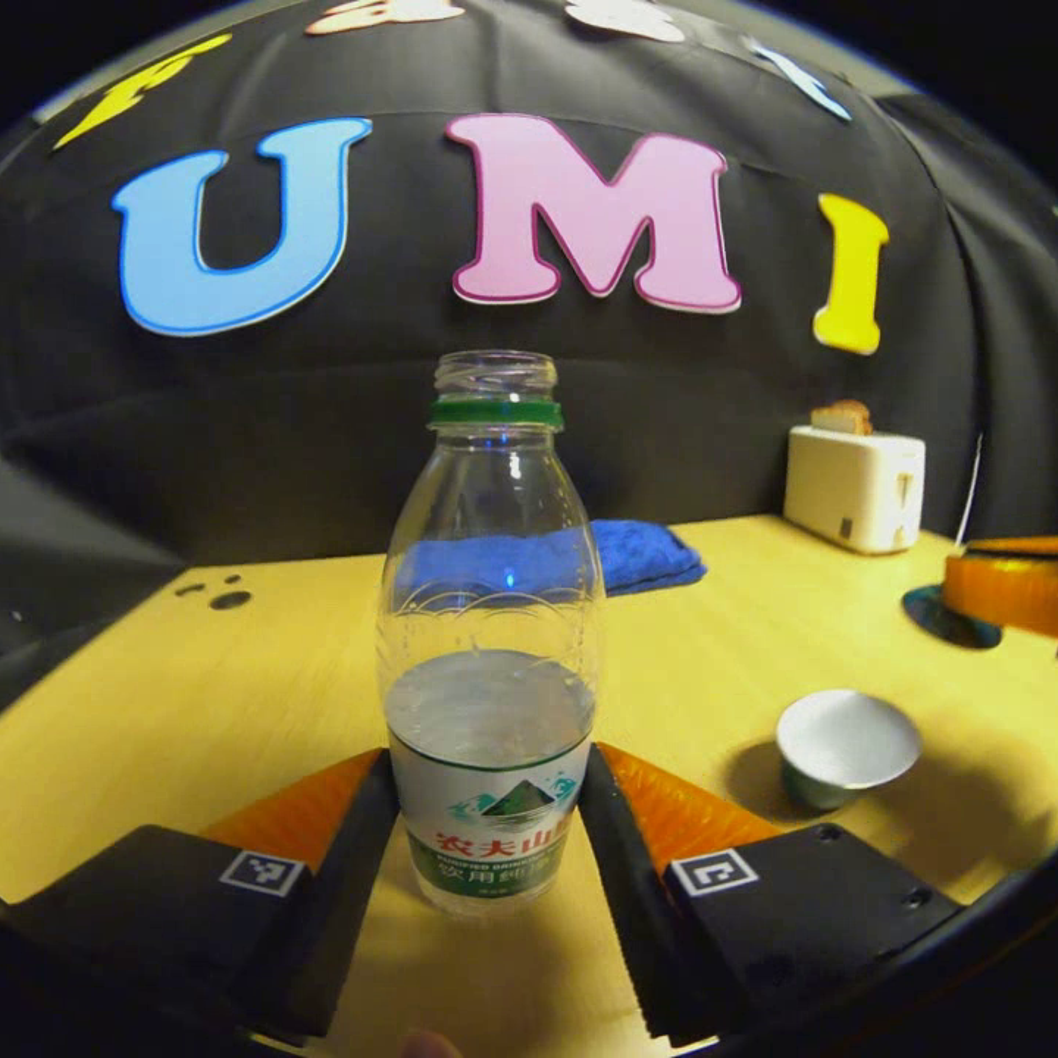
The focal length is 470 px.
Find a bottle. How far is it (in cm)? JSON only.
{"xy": [494, 567], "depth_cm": 9.5}
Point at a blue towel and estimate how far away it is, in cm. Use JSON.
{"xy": [650, 563], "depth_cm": 46.9}
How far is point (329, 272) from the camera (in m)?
0.399
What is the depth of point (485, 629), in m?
0.096
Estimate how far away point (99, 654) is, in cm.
37.8
